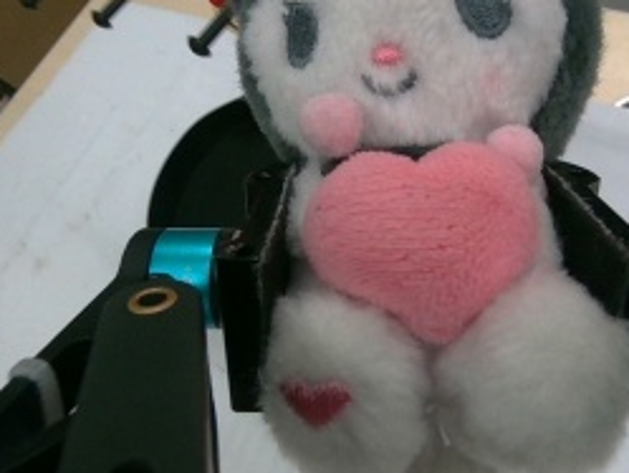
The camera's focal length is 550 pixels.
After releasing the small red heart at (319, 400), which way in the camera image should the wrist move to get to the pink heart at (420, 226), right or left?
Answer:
right
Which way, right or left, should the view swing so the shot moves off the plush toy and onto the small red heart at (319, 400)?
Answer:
left
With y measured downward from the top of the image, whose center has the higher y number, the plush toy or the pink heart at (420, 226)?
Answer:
the plush toy
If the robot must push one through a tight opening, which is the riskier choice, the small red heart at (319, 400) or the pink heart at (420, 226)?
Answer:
the pink heart
